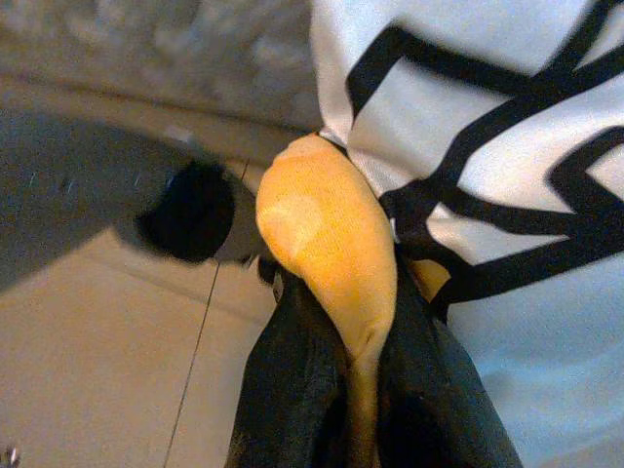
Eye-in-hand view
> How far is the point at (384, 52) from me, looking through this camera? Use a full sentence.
The camera is separated from the point at (384, 52) by 7.5 cm.
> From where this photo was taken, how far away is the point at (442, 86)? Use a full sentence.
The point at (442, 86) lies at roughly 7.4 cm from the camera.
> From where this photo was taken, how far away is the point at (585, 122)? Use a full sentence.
Seen from the camera, the point at (585, 122) lies at a depth of 6.4 cm.
